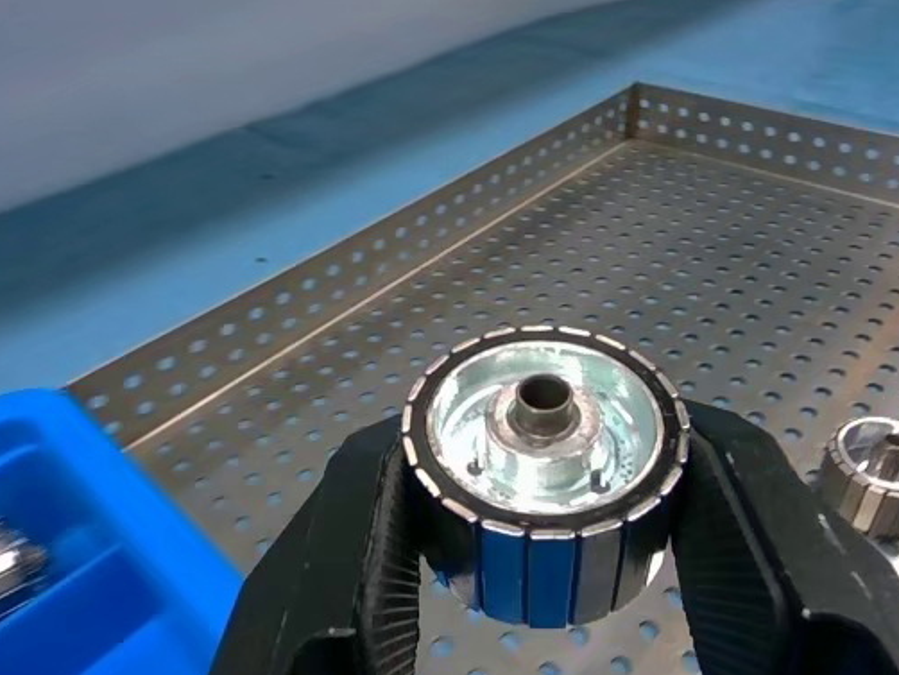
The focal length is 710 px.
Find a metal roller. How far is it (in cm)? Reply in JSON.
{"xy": [548, 435], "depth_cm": 8.3}
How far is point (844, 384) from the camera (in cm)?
29.4
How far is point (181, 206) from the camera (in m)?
0.465
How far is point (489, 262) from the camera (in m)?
0.381
